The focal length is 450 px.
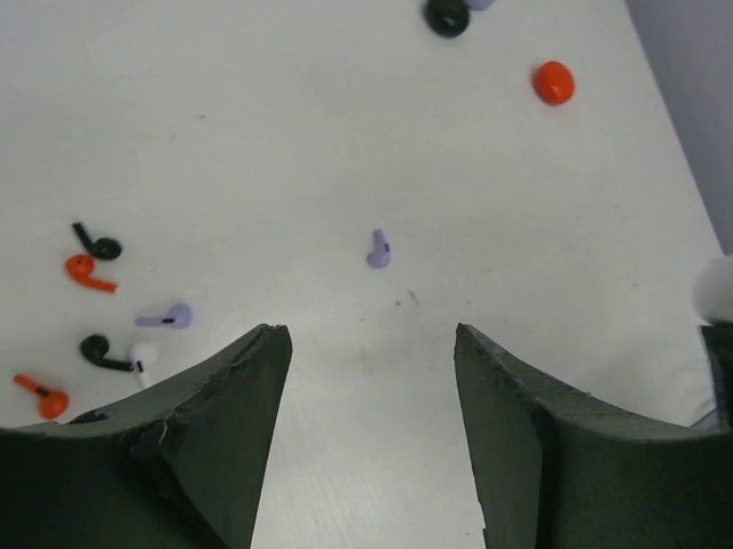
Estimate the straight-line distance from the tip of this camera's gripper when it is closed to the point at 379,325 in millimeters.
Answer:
210

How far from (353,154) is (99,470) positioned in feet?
1.161

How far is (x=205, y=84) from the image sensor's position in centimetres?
33.8

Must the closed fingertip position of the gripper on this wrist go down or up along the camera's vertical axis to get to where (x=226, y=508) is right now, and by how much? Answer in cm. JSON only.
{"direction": "down", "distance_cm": 2.9}

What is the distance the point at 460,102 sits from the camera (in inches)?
17.58

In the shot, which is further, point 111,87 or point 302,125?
point 302,125

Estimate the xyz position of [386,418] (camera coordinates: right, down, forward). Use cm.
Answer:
(1.5, 10.7, 34.4)

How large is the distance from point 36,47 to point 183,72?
91mm

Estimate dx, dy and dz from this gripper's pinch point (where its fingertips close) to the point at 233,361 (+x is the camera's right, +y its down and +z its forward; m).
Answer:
(-0.032, 0.002, -0.044)

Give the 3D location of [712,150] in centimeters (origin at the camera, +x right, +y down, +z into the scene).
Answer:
(47.2, -17.6, 60.6)

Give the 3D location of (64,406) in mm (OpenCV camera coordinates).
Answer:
(-174, 74, 256)

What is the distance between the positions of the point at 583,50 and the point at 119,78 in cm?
52.6

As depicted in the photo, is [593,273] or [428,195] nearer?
[428,195]

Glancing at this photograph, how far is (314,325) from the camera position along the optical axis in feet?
1.100

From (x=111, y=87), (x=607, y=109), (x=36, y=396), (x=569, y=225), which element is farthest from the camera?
(x=607, y=109)

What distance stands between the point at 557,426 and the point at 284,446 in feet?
0.893

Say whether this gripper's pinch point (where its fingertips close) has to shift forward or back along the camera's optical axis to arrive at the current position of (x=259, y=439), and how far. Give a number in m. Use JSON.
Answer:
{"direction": "back", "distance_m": 0.032}

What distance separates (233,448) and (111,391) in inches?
8.66

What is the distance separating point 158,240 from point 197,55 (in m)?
0.151

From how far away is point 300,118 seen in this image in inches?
14.42

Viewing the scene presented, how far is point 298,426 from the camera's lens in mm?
315

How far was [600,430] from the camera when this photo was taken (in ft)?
0.205

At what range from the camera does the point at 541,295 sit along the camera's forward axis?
0.437 metres

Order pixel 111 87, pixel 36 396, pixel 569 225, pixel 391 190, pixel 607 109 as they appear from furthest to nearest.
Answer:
pixel 607 109 → pixel 569 225 → pixel 391 190 → pixel 111 87 → pixel 36 396

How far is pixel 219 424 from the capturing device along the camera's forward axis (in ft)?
0.286

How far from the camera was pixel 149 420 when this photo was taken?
0.228 ft
